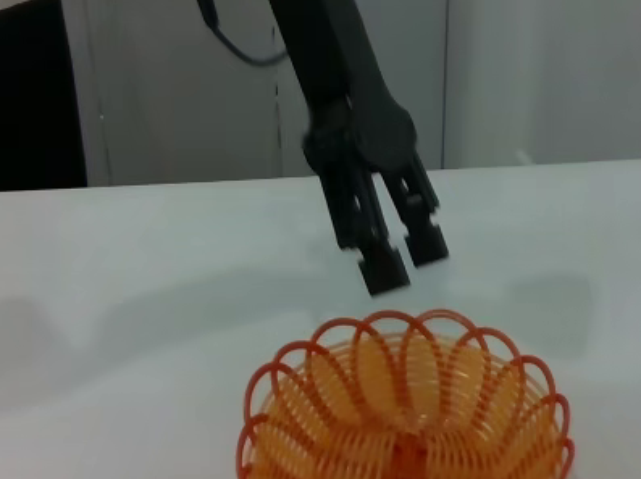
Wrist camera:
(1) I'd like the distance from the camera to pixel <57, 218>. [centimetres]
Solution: 70.5 cm
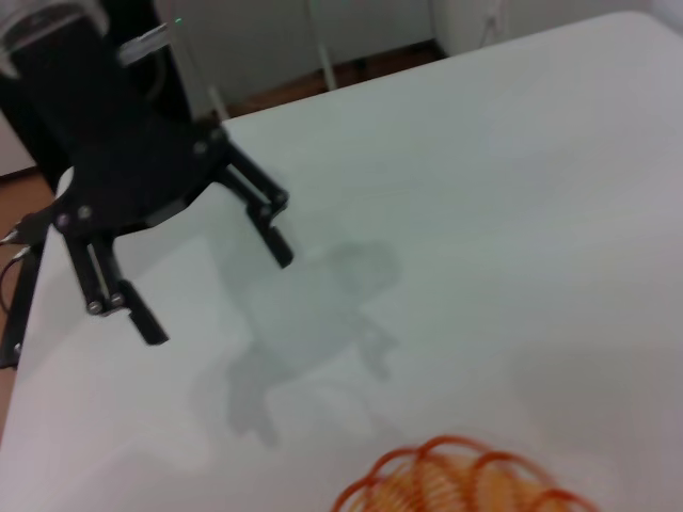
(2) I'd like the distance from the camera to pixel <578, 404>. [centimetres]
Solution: 35.8 cm
